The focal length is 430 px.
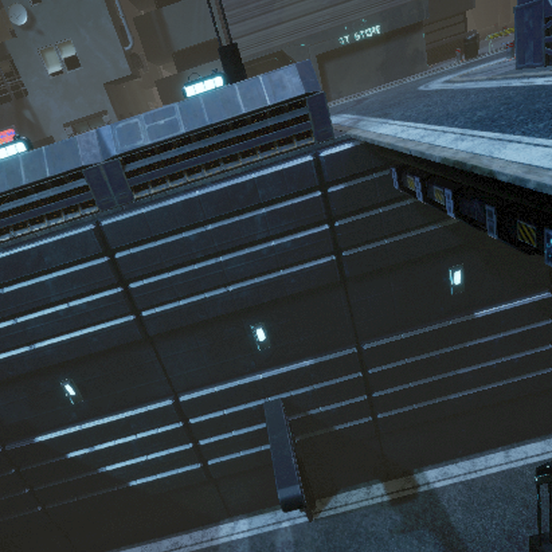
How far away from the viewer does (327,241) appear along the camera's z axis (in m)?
11.9

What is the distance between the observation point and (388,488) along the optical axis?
51.1ft

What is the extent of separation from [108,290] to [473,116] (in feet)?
32.1

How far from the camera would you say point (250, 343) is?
13110 millimetres

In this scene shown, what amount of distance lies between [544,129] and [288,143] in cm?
612

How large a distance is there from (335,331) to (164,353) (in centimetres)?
526

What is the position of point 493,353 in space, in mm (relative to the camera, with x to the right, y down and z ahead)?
(6793, 2471, 14128)

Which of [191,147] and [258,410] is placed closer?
[191,147]

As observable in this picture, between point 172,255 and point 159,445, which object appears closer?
point 172,255

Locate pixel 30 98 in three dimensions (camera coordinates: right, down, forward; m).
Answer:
(-12.25, -8.80, 20.54)

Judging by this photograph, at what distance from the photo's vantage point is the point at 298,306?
12852 millimetres

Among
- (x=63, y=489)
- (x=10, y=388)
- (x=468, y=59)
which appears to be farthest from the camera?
(x=468, y=59)

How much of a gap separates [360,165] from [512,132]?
4.54 meters

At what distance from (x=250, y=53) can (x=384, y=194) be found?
12.2m

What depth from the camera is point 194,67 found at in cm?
2244

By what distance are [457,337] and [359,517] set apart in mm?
6987

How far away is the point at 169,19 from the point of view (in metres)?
21.5

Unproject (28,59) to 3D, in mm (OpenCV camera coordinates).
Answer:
(-11944, -10410, 19925)

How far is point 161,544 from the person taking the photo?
15.5 meters

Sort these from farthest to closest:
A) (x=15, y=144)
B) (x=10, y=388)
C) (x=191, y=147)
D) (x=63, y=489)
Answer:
(x=63, y=489) > (x=10, y=388) > (x=15, y=144) > (x=191, y=147)

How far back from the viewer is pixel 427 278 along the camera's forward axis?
13041mm

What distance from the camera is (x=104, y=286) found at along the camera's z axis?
1160 centimetres

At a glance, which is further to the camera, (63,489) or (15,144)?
(63,489)
